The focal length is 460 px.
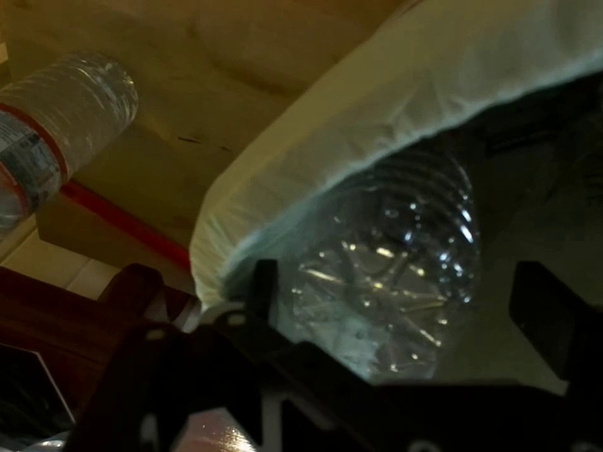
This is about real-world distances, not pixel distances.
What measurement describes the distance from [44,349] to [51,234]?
0.203 m

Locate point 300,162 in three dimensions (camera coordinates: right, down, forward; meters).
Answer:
(0.000, -0.016, 0.114)

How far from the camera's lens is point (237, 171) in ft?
0.434

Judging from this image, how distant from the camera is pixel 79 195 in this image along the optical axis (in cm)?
43.2

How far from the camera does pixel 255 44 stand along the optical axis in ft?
1.017

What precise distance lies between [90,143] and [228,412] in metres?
0.246

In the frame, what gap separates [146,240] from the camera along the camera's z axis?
450mm

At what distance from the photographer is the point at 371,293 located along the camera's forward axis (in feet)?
0.551

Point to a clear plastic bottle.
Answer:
(378,251)

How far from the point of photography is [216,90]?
13.29 inches

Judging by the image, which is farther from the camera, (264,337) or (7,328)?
(7,328)

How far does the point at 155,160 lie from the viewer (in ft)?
1.287

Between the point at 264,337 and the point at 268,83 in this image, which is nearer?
the point at 264,337

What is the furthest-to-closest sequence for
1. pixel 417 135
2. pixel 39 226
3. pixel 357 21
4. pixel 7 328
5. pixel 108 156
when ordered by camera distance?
pixel 39 226, pixel 108 156, pixel 7 328, pixel 357 21, pixel 417 135

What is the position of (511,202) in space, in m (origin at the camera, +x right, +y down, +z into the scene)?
(0.121, -0.014, 0.265)

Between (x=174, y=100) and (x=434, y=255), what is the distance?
256 mm

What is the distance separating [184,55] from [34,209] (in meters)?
0.144

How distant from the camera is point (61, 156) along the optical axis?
277 mm
